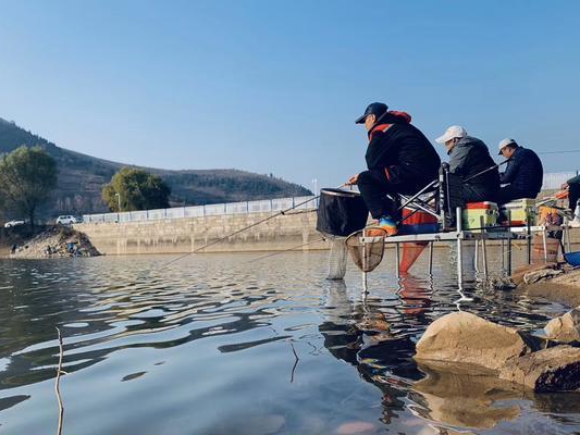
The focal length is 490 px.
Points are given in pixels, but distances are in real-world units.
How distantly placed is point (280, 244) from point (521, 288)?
143 ft

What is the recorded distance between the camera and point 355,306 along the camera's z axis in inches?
324

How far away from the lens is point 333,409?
11.3ft

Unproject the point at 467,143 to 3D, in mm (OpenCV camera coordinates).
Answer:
(3365, -1417, 9506)

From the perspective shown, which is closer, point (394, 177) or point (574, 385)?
point (574, 385)

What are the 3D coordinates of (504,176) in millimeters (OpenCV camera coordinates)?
(4388, -837, 10295)

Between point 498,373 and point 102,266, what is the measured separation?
3050 centimetres

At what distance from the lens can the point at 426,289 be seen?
10402mm

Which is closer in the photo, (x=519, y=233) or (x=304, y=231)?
(x=519, y=233)

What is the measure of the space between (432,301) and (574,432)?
18.4 ft

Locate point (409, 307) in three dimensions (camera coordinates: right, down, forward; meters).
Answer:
(1.90, 1.43, 7.92)

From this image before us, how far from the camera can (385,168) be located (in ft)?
30.1

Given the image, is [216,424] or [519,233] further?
[519,233]

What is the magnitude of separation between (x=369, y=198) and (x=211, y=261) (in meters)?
24.6

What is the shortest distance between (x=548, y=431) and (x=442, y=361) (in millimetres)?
1639

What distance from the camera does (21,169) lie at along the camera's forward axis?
7772cm

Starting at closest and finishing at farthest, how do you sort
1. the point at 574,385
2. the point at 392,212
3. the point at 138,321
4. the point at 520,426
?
1. the point at 520,426
2. the point at 574,385
3. the point at 138,321
4. the point at 392,212

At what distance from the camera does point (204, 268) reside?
24465 millimetres

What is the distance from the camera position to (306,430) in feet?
10.2

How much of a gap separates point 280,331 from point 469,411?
342 centimetres

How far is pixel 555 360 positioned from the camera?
12.7 ft

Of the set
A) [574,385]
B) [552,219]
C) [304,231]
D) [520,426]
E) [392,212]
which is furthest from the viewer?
[304,231]

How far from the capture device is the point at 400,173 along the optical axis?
29.8ft
